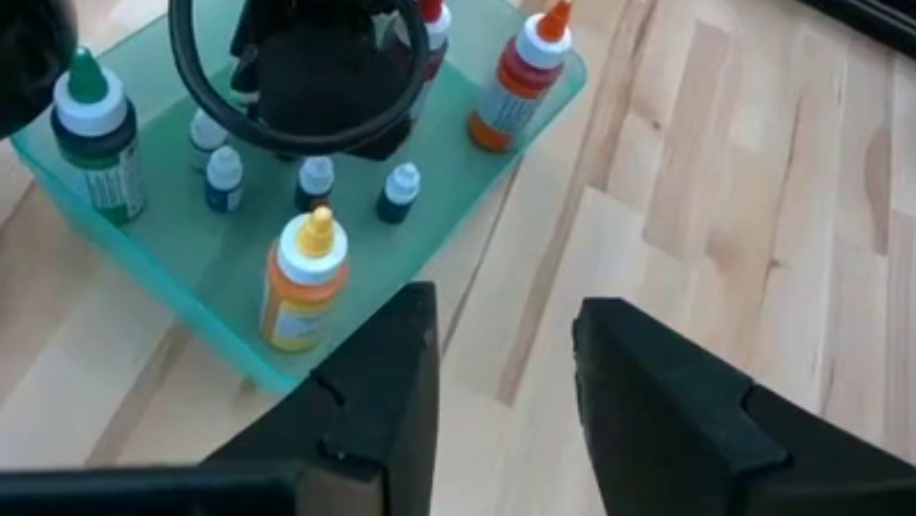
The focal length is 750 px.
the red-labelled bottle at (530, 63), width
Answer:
About 32 mm, judging by the image.
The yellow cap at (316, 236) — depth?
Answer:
It's 294 mm away.
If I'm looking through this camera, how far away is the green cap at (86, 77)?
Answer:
300 mm or so.
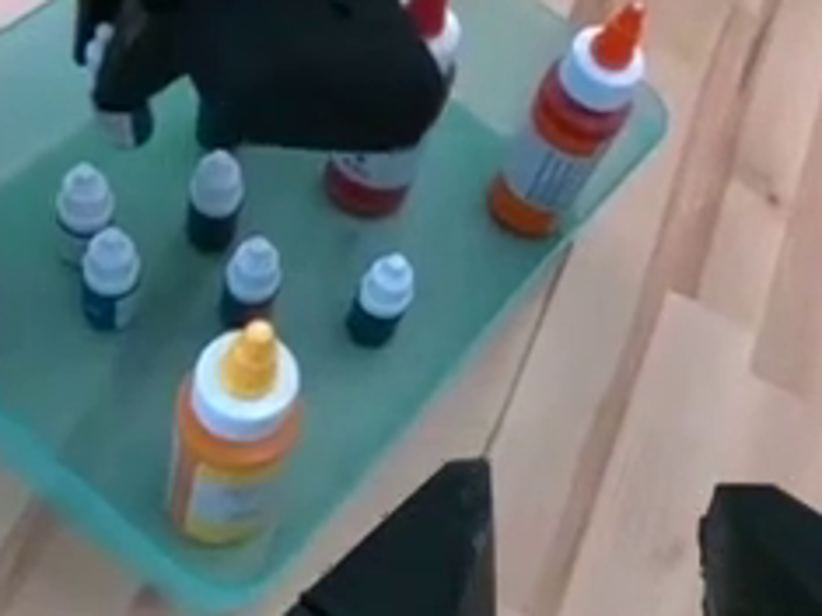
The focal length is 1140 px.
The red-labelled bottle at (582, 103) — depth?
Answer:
It's 399 mm away.
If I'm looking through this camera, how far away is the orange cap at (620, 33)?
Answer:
382 mm or so.
